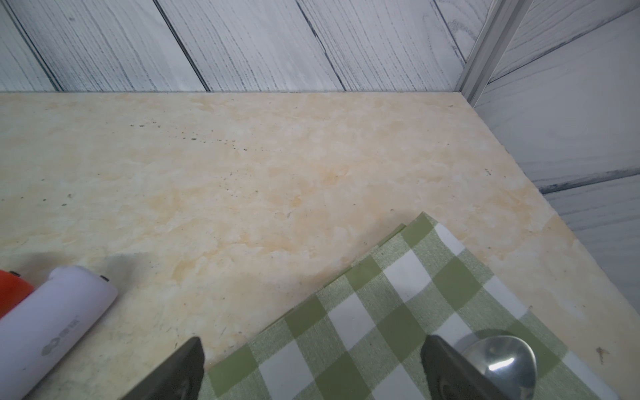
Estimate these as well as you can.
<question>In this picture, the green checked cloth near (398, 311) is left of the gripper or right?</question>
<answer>right</answer>
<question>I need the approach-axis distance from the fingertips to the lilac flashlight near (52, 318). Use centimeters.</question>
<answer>3.0</answer>
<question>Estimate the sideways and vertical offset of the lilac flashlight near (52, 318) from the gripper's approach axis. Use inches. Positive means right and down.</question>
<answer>(-6.3, 1.0)</answer>
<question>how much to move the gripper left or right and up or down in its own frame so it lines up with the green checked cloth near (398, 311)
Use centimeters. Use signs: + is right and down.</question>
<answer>(5.4, 3.5)</answer>
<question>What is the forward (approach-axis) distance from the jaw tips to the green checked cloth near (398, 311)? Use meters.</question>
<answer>0.045</answer>
